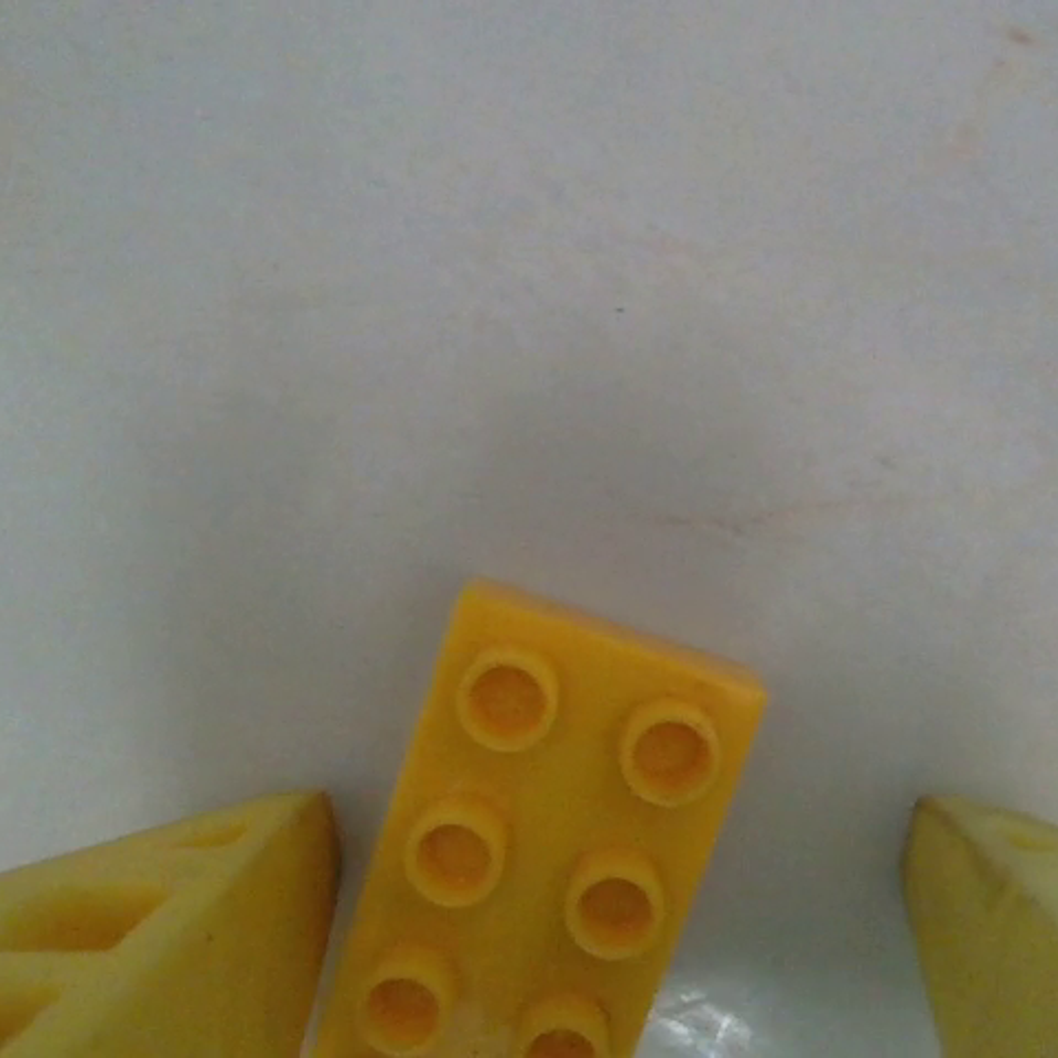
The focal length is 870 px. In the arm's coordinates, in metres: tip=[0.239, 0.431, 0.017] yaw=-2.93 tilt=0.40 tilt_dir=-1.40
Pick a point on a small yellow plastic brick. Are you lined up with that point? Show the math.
Small yellow plastic brick: pixel (552, 860)
Where the gripper would land: (625, 838)
Error right in the image ≈ -0.007 m
Error up in the image ≈ 0.002 m
Image right, in the arm's axes = (cos(yaw), sin(yaw)) = (cos(-2.93), sin(-2.93)) = (-0.978, -0.210)
Image up, in the arm's axes = (-sin(yaw), cos(yaw)) = (0.210, -0.978)
Move = error right · image right + error up · image up = -0.007 · (-0.978, -0.210) + 0.002 · (0.210, -0.978) = (0.007, 0.000) m
Goal = tip + move = (0.239, 0.431) + (0.007, 0.000) = (0.246, 0.431) m
Length of the move = √(0.007² + 0.000²) = 0.007 m
Lined up (within 0.02 m)? 0.007 < 0.02, so yes
